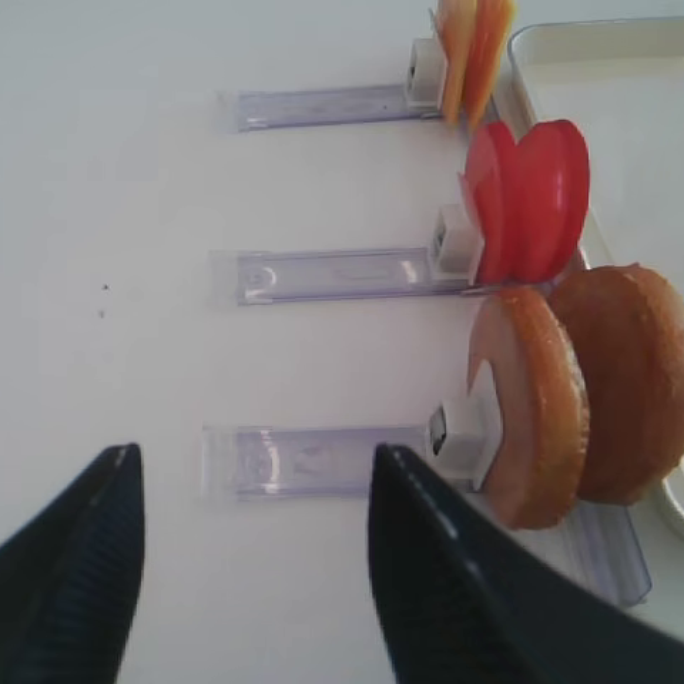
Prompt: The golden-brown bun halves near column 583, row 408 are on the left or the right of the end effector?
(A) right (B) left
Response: (A)

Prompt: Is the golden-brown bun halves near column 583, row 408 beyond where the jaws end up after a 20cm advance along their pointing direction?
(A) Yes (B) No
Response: (B)

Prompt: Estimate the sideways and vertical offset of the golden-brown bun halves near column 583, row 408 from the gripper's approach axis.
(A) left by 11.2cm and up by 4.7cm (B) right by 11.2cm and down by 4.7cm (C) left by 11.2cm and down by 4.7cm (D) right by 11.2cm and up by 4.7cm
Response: (B)

